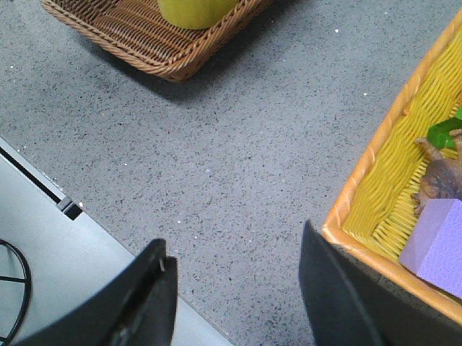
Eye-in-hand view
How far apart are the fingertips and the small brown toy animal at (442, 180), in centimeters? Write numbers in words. twenty-six centimetres
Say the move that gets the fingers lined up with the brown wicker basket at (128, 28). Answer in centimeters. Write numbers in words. fourteen centimetres left, seven centimetres up
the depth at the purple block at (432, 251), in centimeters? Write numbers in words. twenty-five centimetres
